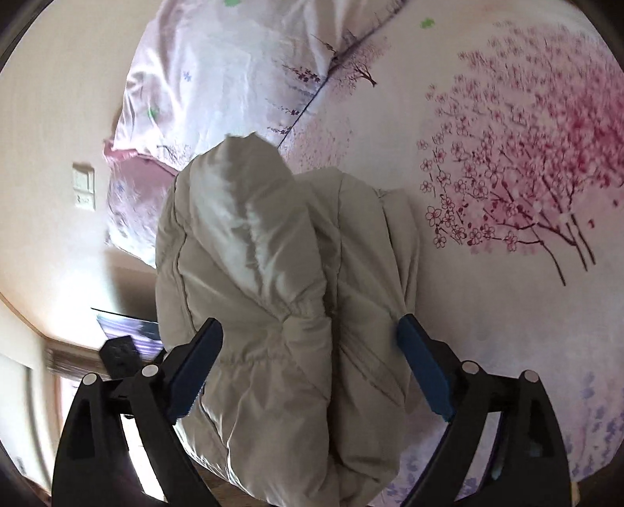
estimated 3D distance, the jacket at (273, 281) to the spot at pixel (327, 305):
30 mm
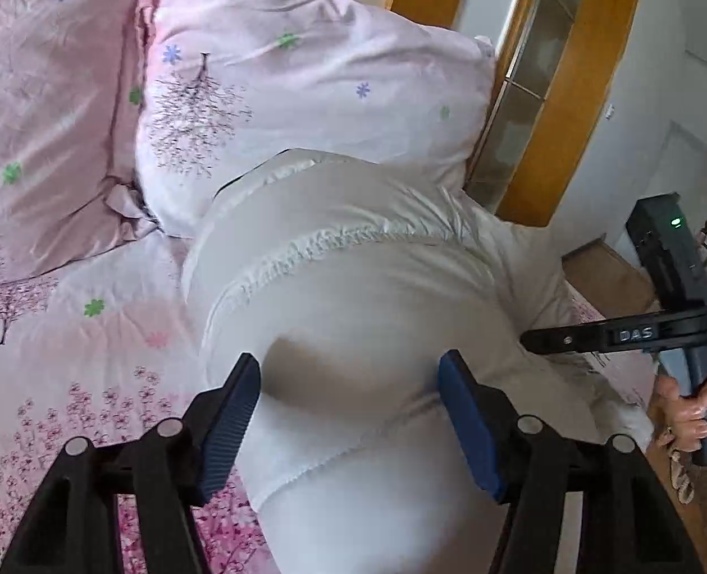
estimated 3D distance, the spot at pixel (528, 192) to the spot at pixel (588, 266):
1578 mm
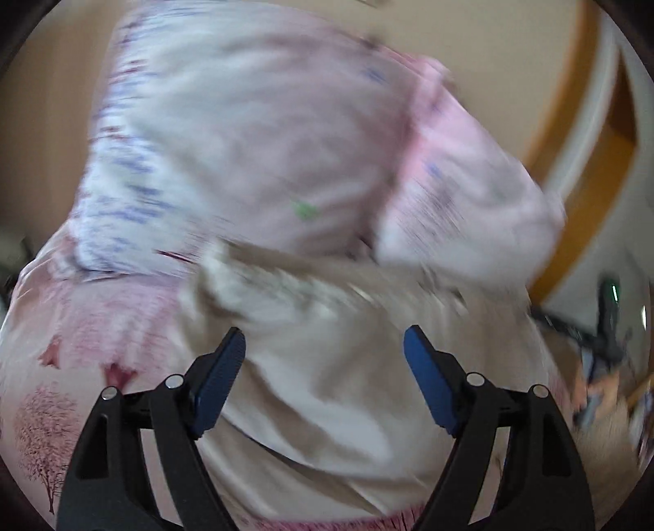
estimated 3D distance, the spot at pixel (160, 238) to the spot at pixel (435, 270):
433 mm
